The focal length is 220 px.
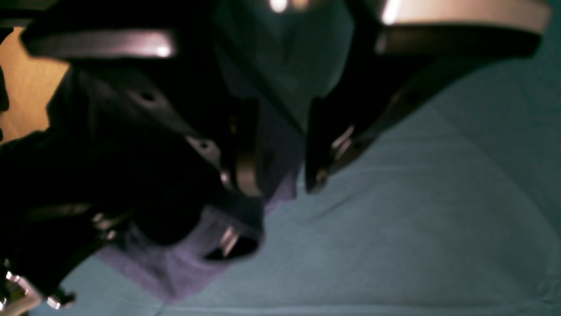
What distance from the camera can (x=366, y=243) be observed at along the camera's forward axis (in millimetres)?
204

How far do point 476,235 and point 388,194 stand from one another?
68mm

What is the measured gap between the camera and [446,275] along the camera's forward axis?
7.66 inches

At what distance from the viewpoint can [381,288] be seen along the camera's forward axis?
0.21 m

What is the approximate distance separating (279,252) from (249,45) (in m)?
0.19

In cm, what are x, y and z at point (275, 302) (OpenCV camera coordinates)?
(-0.5, 15.2, 24.3)

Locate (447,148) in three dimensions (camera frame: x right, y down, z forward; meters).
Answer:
(0.122, -0.006, 0.171)

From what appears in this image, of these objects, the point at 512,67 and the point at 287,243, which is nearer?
the point at 512,67

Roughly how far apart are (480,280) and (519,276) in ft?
0.10

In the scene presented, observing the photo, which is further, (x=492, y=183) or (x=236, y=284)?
(x=236, y=284)

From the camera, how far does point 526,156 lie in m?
0.16

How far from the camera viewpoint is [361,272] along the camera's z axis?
8.34 inches

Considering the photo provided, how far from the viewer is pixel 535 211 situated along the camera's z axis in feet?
0.55

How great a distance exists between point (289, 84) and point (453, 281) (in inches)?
8.30

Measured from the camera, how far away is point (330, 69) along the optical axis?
17.4cm

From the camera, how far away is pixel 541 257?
0.569 ft

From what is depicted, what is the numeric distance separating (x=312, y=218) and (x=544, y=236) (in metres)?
0.18

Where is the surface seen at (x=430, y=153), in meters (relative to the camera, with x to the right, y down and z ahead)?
(0.112, -0.002, 0.175)

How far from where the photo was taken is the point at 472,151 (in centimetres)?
16.8

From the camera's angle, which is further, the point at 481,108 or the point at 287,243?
the point at 287,243
